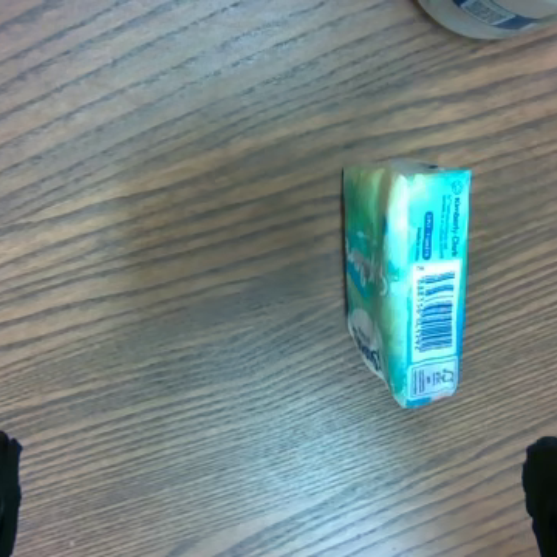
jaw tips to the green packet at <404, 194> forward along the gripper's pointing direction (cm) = 7.0
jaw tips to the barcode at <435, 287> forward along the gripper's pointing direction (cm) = 6.6
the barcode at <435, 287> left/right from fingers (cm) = 4.6 to the right
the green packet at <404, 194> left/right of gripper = right
